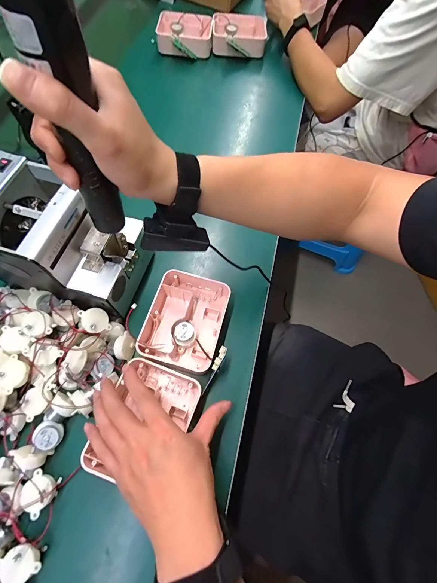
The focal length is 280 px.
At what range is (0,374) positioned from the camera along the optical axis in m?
0.325

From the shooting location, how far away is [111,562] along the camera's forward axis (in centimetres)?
29.8

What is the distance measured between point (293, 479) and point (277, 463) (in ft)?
0.100

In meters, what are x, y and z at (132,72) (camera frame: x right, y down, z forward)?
(-0.200, -0.506, 0.645)

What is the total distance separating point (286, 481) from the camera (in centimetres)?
40.8

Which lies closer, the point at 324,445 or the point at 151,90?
the point at 324,445

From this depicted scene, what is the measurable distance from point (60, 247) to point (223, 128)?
0.465m

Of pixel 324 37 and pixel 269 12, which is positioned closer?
pixel 269 12

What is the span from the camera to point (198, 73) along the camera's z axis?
665 mm

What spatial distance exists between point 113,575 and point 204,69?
91.9cm

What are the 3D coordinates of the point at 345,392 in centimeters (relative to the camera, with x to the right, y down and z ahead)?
(20.7, 16.5, 45.6)

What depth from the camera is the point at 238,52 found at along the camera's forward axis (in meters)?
0.653

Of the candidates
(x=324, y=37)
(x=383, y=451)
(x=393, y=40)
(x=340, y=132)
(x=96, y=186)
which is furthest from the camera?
(x=324, y=37)

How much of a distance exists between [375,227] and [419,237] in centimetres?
4.2

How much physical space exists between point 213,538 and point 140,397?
13.5 cm

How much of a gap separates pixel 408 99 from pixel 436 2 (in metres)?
0.152

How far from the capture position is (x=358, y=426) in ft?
1.389

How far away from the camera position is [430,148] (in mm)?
702

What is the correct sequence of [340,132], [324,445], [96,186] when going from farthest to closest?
[340,132], [324,445], [96,186]

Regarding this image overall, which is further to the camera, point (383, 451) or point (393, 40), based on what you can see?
point (393, 40)

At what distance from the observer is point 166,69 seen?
66.3cm

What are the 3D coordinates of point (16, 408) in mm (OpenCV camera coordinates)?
(-244, 141, 337)

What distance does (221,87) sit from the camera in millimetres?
668
